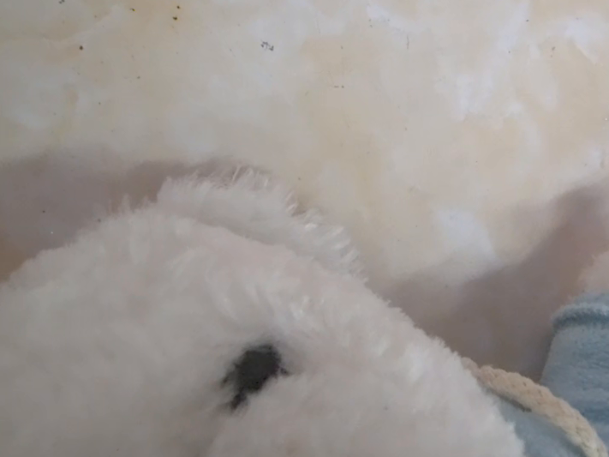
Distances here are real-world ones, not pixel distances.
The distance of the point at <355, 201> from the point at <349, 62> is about 41 millimetres.
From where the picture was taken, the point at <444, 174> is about 178 millimetres away.
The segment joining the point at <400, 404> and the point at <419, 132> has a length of 106 millimetres.
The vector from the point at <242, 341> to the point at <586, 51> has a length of 167 millimetres.
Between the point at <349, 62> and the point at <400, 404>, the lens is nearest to the point at <400, 404>.
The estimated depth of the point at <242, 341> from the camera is 101 millimetres.
